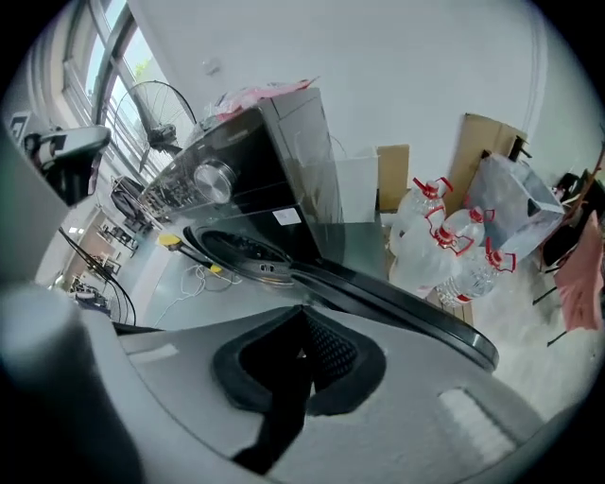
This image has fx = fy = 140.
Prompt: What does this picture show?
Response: It is a wide-angle view from a robot or gripper camera of a dark front-loading washing machine with its door open, next to several large clear plastic bottles.

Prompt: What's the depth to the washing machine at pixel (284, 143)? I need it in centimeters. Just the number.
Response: 16.1

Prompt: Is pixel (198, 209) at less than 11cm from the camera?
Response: nope

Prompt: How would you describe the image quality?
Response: The image has strong fisheye distortion with dark corners, but it is bright and fairly clear in the middle.

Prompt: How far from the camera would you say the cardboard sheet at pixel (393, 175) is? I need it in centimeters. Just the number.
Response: 77.8

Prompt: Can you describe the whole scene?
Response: A dark front-loading washing machine stands tilted in view with its round door open, in a room with pale walls and tall windows on the left. To its right are large clear bottles with red caps and handles, pieces of cardboard and a grey bin-like container. A grey and black gripper part fills the bottom of the view, and a pink cloth hangs at the far right.

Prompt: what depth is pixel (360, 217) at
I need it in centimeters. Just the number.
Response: 95.0

